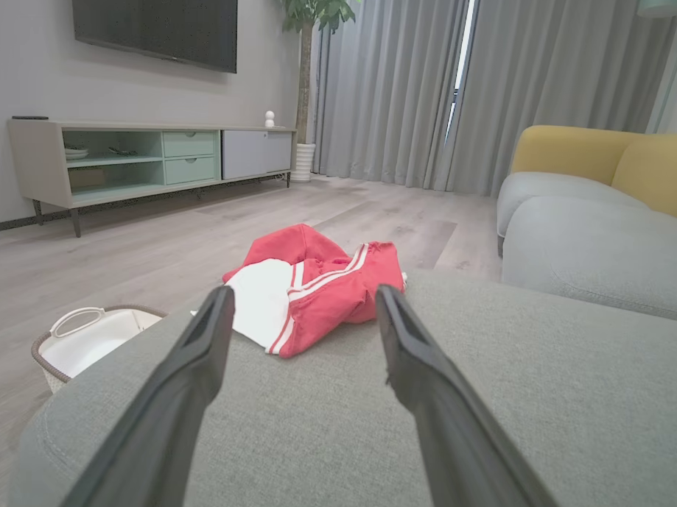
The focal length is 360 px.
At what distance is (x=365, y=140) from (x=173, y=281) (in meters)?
3.149

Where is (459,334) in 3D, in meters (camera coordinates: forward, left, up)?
(0.363, -0.118, -0.080)

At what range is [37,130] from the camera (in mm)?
1414

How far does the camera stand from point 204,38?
229.6cm

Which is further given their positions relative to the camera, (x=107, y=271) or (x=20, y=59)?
(x=20, y=59)

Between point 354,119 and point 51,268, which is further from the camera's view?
point 354,119

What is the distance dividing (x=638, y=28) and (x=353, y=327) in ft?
12.973

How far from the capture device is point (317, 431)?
24.5 centimetres

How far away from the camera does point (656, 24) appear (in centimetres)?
291.9

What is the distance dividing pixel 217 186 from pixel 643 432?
118.58 inches

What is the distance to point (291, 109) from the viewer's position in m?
3.634

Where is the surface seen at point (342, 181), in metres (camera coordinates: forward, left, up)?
(3.892, -0.035, 0.769)

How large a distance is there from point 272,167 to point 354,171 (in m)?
1.403

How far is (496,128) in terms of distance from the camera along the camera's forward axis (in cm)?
350.9

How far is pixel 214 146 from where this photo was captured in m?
2.241

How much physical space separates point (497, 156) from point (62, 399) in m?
3.865

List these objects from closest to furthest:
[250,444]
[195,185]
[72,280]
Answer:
[250,444] → [72,280] → [195,185]

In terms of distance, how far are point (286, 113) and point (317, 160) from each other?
2.539 ft

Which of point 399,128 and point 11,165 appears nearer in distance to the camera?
point 11,165

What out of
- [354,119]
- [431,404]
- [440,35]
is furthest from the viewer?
[354,119]

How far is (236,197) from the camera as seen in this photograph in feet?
8.673

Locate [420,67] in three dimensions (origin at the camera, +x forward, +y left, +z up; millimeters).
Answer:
(3606, -784, 1803)

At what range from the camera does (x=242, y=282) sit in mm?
397
